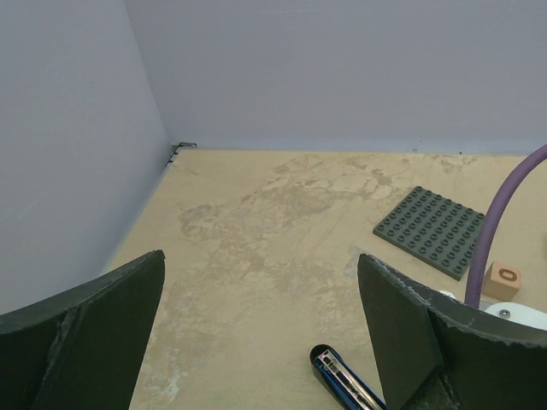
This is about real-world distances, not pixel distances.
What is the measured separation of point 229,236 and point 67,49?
0.336m

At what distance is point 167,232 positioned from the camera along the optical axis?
1.700 ft

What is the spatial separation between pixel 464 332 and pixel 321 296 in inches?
14.10

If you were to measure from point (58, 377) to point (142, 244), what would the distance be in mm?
456

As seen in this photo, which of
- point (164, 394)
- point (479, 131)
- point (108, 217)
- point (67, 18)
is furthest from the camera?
point (479, 131)

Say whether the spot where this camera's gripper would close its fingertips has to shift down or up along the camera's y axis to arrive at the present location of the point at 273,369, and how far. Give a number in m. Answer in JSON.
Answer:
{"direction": "down", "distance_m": 0.149}

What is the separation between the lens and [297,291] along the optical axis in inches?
16.65

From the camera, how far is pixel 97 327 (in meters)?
0.092

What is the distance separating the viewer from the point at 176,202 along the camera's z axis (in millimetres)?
568

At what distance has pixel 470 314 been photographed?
8.2 centimetres

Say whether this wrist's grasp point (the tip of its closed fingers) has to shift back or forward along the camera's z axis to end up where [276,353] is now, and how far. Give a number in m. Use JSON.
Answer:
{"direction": "forward", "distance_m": 0.219}

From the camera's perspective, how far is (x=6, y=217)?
37.0 cm

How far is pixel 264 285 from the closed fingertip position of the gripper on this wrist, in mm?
295

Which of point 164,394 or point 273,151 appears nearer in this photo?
point 164,394

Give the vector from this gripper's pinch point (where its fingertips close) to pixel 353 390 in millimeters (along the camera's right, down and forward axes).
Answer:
(79, 151, 167)

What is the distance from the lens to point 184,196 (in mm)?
580

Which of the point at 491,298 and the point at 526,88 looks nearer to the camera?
the point at 491,298

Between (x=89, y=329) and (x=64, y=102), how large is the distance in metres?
0.462

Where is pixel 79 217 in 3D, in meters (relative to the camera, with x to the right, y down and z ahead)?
(-0.289, 0.014, 0.479)

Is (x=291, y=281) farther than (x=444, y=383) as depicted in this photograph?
Yes

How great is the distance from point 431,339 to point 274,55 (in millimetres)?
582

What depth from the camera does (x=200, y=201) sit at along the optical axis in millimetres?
567

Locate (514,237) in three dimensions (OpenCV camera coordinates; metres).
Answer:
(0.329, 0.041, 0.460)

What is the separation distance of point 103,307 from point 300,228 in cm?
41.6

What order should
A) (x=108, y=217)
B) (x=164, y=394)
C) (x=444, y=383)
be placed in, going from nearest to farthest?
1. (x=444, y=383)
2. (x=164, y=394)
3. (x=108, y=217)

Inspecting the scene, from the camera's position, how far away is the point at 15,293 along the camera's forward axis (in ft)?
1.258

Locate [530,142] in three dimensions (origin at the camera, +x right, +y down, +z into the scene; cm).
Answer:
(46.2, -12.0, 60.5)
